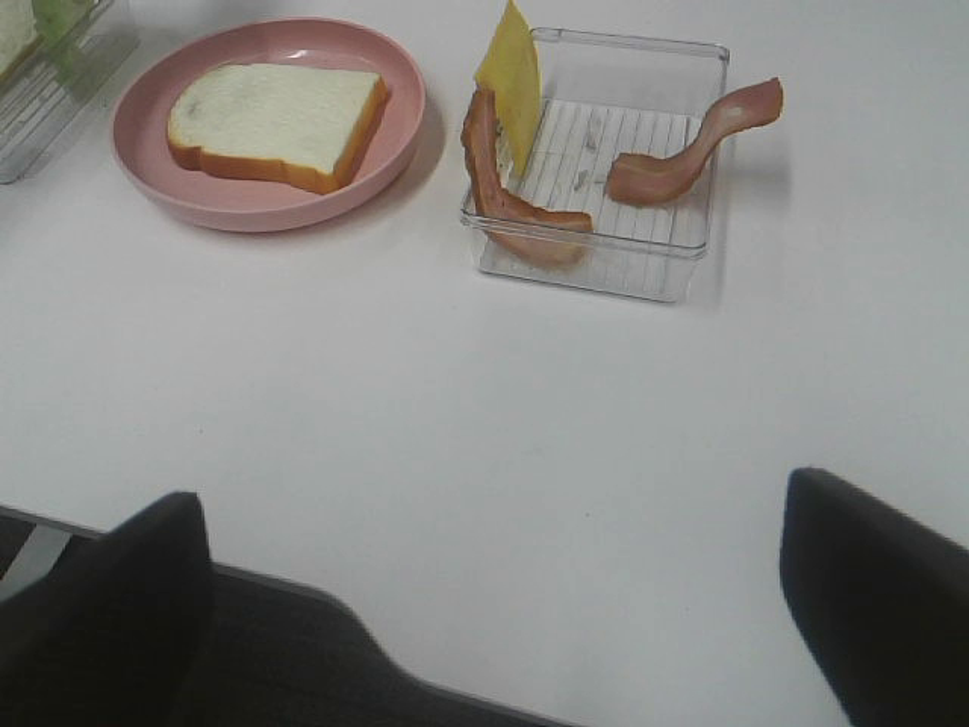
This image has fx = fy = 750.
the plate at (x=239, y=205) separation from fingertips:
15.7in
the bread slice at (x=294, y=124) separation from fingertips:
16.4in
